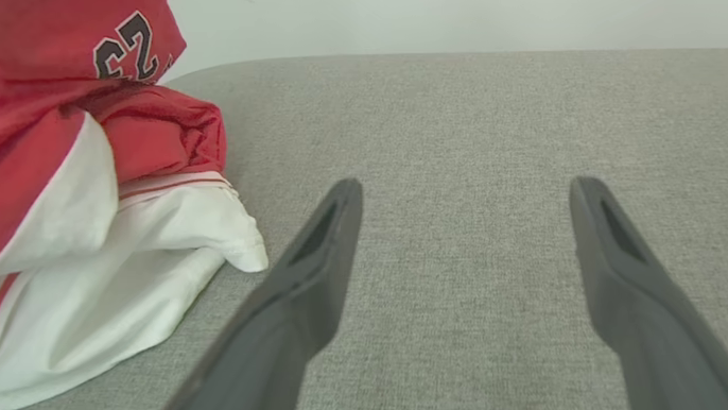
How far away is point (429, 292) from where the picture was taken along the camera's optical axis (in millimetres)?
228

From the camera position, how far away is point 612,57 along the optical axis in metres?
0.378

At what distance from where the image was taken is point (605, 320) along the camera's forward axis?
8.3cm

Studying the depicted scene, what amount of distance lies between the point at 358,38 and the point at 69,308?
48.2 centimetres

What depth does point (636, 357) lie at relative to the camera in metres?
0.073

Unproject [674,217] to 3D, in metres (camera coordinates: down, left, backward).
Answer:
(0.007, -0.151, -0.228)

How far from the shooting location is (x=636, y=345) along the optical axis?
0.073 metres

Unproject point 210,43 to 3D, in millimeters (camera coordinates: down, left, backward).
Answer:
(-203, 189, -671)

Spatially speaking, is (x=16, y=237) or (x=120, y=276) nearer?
(x=16, y=237)

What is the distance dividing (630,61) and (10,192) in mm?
385

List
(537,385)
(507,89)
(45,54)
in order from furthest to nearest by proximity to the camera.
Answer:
(507,89), (45,54), (537,385)

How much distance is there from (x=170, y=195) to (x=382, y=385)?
12.4 centimetres

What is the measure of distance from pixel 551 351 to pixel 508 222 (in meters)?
0.072

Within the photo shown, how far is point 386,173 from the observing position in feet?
0.967

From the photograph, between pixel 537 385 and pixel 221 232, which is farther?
pixel 221 232

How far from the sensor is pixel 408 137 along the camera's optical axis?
32.1 centimetres

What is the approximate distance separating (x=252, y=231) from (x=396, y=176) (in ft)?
0.275

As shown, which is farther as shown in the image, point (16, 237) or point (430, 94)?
point (430, 94)

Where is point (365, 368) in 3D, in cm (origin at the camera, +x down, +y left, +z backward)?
(6.5, -0.1, -21.0)

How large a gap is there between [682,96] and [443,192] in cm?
18.7

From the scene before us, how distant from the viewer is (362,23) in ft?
2.010

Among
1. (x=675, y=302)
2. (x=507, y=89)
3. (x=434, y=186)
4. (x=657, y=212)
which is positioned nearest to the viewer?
(x=675, y=302)

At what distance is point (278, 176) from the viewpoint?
314 millimetres
